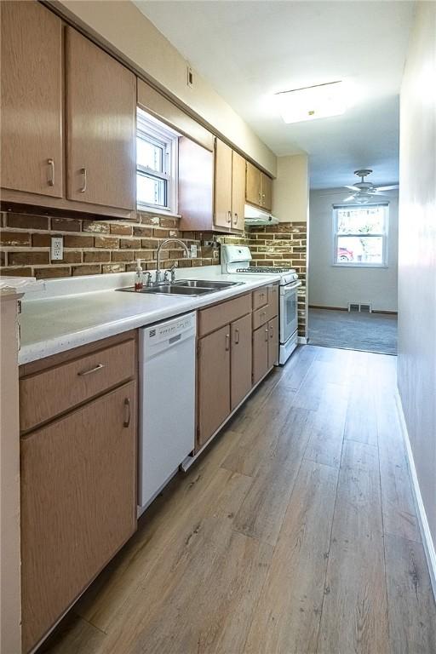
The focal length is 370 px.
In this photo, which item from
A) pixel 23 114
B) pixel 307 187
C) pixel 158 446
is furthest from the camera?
pixel 307 187

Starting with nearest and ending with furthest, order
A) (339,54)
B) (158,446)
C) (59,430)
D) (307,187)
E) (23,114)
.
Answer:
(59,430) < (23,114) < (158,446) < (339,54) < (307,187)

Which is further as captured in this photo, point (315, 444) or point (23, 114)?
point (315, 444)

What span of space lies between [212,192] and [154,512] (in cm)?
225

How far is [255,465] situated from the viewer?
6.86 ft

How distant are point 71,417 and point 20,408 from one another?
0.19 metres

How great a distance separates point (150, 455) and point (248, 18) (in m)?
2.30

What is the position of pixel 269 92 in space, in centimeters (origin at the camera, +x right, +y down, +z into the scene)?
(41, -185, 292)

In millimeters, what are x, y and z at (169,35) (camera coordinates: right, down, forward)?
(-277, -1676, 2137)

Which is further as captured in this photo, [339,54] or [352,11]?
[339,54]

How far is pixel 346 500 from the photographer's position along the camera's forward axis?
180 centimetres

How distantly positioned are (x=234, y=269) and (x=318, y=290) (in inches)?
164

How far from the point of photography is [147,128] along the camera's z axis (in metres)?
2.47

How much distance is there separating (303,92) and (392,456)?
8.89 feet

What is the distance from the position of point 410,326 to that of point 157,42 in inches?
84.9

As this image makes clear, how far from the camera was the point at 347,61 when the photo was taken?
8.04ft

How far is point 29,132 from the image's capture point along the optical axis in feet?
4.41

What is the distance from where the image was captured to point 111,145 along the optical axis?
1751 millimetres

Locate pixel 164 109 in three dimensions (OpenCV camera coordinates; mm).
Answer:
(-317, -1294, 2211)

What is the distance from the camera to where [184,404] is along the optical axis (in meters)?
1.83

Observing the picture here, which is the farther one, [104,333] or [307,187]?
[307,187]

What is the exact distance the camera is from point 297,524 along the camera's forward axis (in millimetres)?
1631

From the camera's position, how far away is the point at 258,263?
4.86 meters
